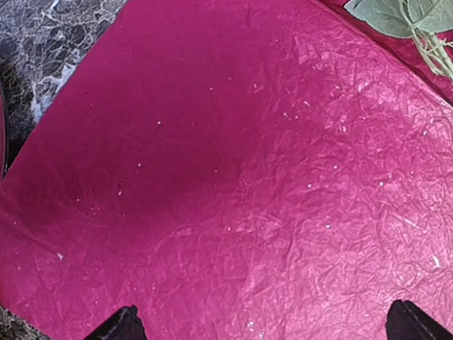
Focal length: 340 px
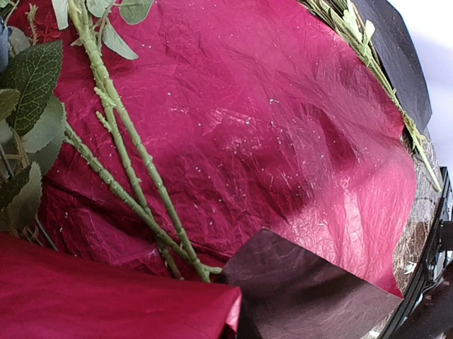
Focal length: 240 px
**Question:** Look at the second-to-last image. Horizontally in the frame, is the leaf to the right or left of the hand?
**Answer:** right

